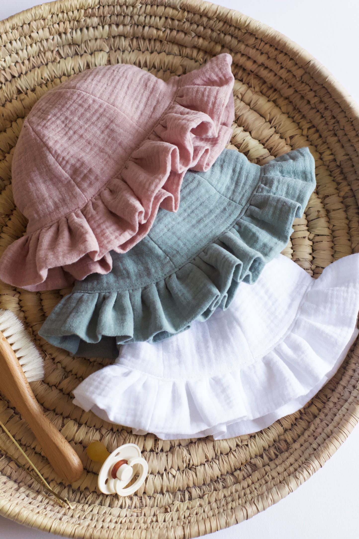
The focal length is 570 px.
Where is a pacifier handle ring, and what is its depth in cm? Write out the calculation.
Pixel: (139, 479)
Edges: (125, 495), (143, 459)
Apparent size = √((143 − 125)² + (495 − 459)²) = 40 px
Physical size ≈ 3.5 cm
Depth = focal length × physical size ÷ apparent size = 570 × 3.5 ÷ 40 = 49.9 cm
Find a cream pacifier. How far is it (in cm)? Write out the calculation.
Pixel: (119, 468)
Edges: (89, 446), (141, 484)
Apparent size = √((141 − 89)² + (484 − 446)²) = 64 px
Physical size ≈ 5.6 cm
Depth = focal length × physical size ÷ apparent size = 570 × 5.6 ÷ 64 = 49.9 cm
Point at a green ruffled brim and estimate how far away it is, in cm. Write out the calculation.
Pixel: (190, 280)
Edges: (69, 351), (315, 185)
Apparent size = √((315 − 69)² + (351 − 185)²) = 297 px
Physical size ≈ 26.1 cm
Depth = focal length × physical size ÷ apparent size = 570 × 26.1 ÷ 297 = 50.1 cm
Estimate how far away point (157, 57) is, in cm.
59.0
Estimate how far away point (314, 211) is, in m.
0.583
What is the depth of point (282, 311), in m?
0.529
